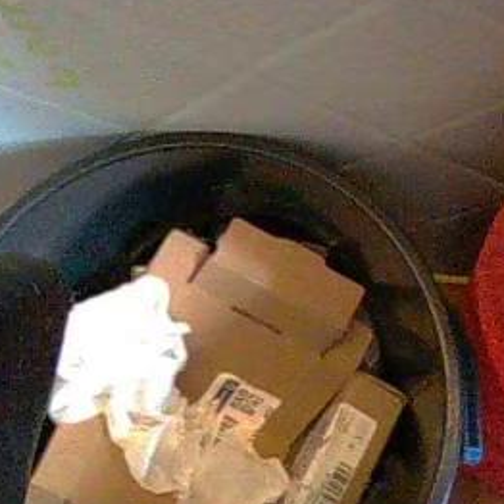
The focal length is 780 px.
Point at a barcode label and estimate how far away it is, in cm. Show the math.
Location: (337, 474)
Opposite edges: (295, 466), (346, 489)
Size in pixels = √((346 - 295)² + (489 - 466)²) = 56 px
Real size ≈ 3.7 cm
Distance = focal length × real size / size in pixels = 780 × 3.7 / 56 = 51.5 cm
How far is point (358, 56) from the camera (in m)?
0.335
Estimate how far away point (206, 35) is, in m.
0.319
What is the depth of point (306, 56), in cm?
33.5
